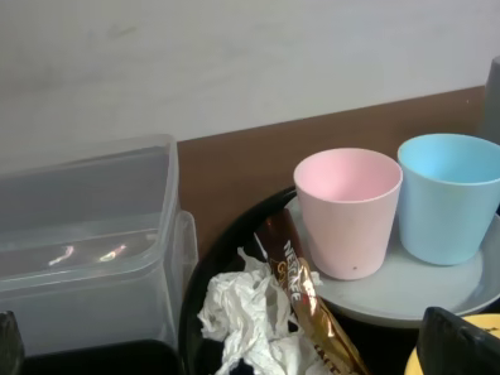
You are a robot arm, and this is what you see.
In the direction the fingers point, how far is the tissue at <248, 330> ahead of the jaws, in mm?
127 millimeters
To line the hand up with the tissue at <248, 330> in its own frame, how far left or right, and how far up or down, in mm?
right: 16 millimeters and down: 128 millimeters
